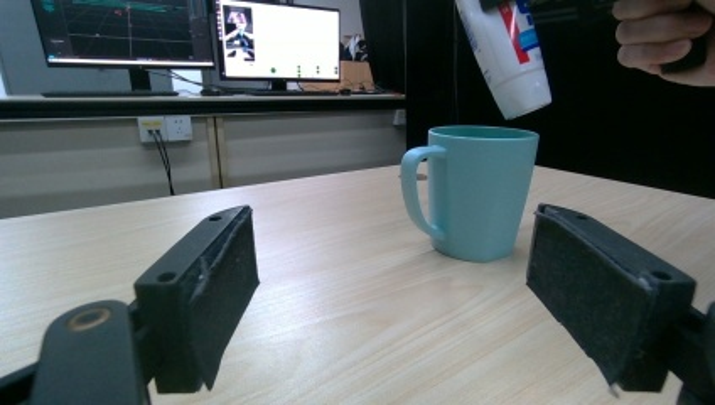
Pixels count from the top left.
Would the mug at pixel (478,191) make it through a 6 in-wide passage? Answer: Yep.
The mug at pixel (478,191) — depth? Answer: 27.4 cm.
